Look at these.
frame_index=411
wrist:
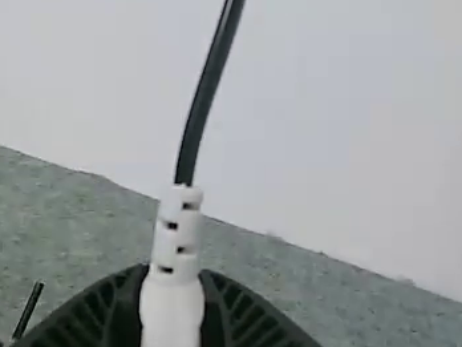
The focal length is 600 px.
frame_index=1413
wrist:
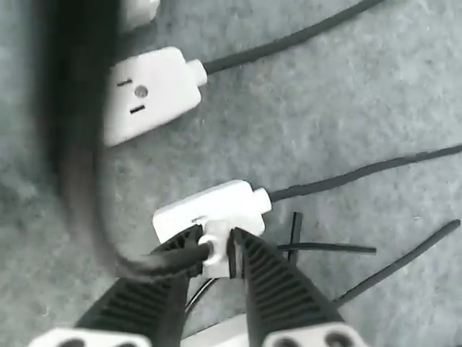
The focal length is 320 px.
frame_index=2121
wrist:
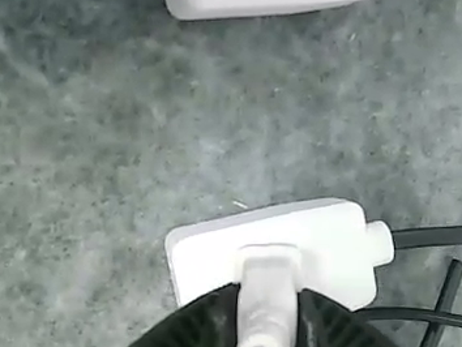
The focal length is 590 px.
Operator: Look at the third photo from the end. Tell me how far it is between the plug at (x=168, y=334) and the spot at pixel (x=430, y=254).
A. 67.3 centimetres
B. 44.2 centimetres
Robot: B.
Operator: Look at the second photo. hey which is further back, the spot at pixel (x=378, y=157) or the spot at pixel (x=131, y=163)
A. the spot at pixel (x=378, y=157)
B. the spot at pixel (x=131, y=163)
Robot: A.
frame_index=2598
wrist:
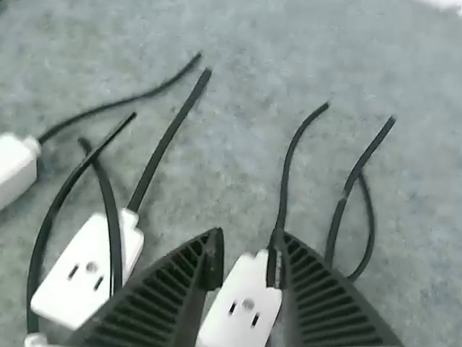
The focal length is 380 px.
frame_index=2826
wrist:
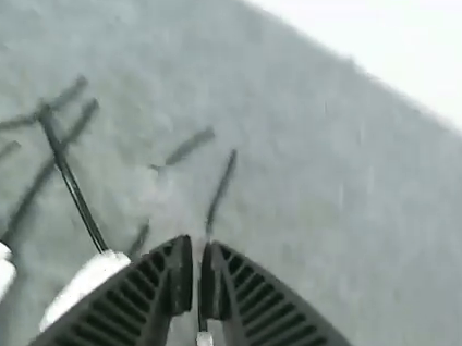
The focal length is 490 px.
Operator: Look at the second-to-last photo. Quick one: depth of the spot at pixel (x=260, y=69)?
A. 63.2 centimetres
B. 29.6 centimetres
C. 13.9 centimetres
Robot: B.
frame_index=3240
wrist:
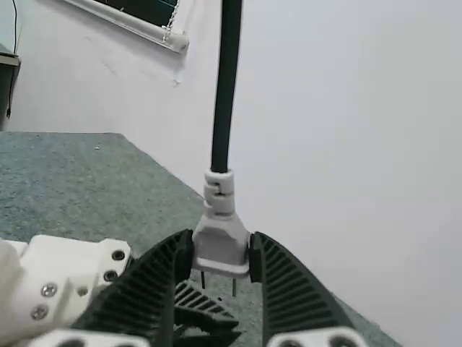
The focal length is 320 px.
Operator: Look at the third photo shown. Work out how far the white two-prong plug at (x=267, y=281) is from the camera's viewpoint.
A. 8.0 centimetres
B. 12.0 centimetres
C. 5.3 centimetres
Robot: B.
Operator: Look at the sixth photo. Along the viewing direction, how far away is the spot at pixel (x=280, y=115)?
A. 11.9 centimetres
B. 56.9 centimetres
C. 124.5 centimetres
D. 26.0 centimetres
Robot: B.
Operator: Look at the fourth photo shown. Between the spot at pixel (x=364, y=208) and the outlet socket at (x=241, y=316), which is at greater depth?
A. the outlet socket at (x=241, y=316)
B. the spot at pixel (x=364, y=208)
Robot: B.
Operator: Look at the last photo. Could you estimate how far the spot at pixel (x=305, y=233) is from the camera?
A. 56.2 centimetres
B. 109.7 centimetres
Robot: A.
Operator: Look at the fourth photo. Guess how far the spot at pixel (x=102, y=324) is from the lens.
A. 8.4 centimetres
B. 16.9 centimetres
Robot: A.
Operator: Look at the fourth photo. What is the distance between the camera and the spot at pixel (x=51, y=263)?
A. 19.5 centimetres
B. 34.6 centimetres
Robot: A.
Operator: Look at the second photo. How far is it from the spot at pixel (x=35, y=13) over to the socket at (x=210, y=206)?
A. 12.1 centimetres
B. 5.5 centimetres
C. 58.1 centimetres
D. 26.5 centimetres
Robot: A.
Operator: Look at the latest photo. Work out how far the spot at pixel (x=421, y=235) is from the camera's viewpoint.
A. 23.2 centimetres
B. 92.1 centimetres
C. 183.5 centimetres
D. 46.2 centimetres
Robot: D.
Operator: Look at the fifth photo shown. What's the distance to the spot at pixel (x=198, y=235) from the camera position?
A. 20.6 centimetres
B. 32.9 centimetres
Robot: B.
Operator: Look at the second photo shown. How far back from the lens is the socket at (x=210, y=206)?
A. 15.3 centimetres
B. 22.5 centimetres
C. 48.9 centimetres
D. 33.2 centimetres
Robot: A.
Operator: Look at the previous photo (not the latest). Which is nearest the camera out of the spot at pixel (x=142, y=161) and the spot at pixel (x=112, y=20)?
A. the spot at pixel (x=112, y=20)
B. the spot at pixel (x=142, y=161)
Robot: B.
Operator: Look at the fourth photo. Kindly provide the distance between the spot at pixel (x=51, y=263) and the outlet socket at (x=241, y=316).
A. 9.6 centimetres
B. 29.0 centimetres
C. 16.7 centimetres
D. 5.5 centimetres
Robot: A.
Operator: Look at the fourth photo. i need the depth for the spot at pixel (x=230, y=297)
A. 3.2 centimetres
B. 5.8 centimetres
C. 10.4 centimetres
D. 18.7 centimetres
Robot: D.
